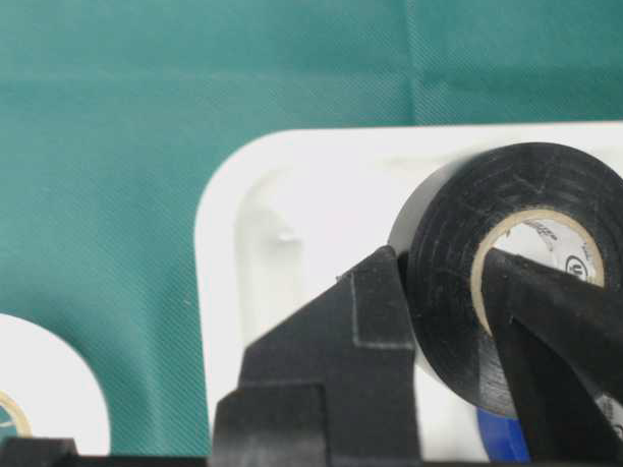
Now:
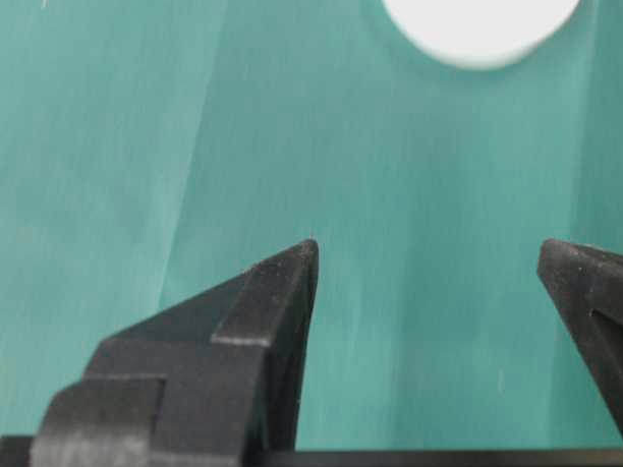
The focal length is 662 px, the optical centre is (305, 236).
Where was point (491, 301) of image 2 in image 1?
out of view
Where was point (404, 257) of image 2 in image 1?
out of view
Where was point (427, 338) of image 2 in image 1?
out of view
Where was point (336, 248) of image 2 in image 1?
out of view
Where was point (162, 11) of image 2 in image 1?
out of view
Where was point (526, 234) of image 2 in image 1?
out of view
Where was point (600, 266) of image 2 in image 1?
on the gripper
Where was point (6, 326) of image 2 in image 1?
out of view
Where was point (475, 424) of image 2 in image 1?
out of view
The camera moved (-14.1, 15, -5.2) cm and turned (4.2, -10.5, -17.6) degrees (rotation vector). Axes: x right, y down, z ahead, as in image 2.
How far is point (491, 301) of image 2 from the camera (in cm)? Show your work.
Match in image 1: out of view, so can't triangulate
Depth by eye: about 23.7 cm
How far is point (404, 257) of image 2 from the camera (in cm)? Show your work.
Match in image 1: out of view, so can't triangulate
Depth by eye: about 23.6 cm
